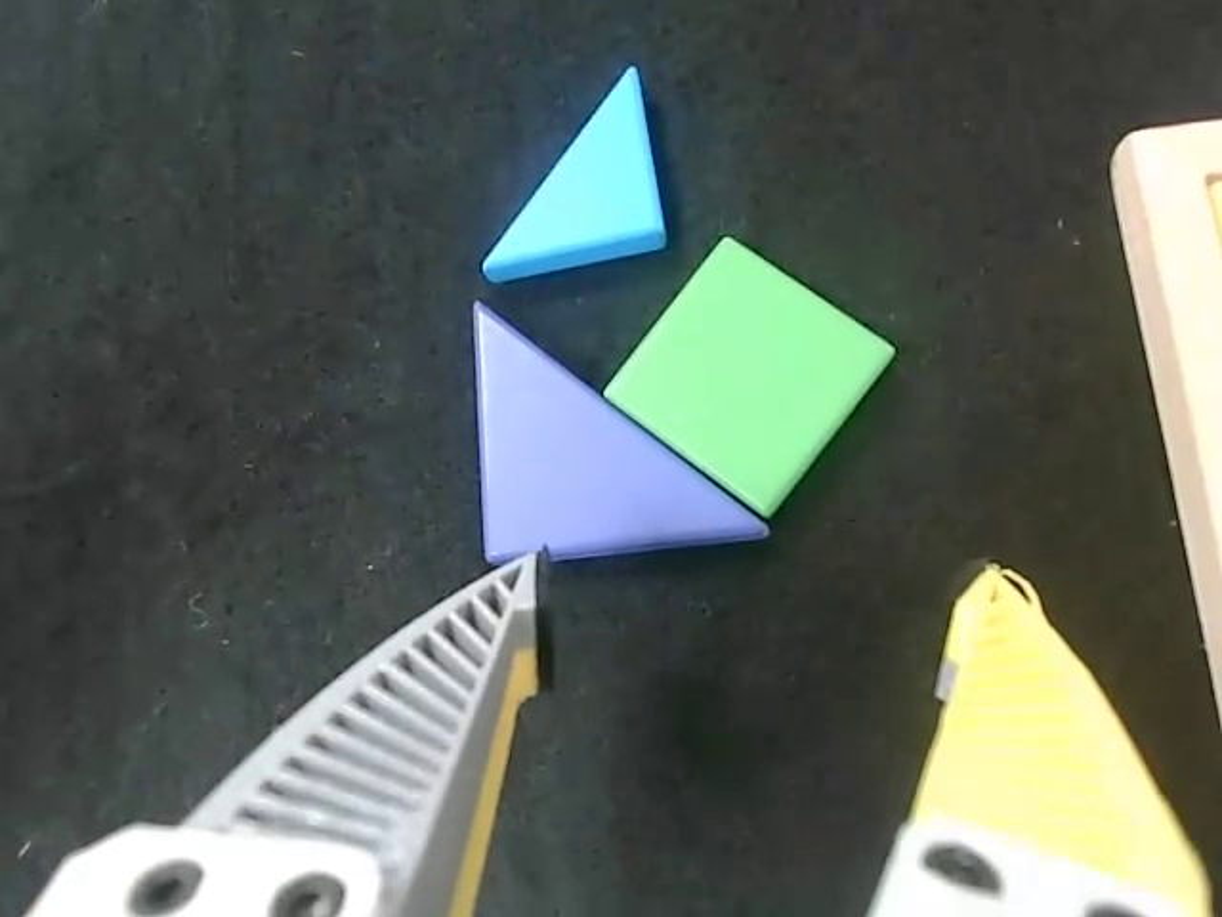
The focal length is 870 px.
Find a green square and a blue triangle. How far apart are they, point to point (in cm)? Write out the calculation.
Green square: pixel (753, 367), depth ≈ 14.1 cm
Blue triangle: pixel (596, 209), depth ≈ 15.4 cm
Offset in the image plane ≈ 3.9 cm
Depth offset = 15.4 − 14.1 = 1.3 cm
Total distance = √(offset in the image plane² + depth offset²) = √(3.9² + 1.3²) = 4.1 cm
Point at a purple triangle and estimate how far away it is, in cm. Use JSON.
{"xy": [579, 486], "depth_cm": 14.1}
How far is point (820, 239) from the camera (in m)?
0.154
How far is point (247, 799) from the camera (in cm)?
8.2
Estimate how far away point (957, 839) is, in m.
0.073
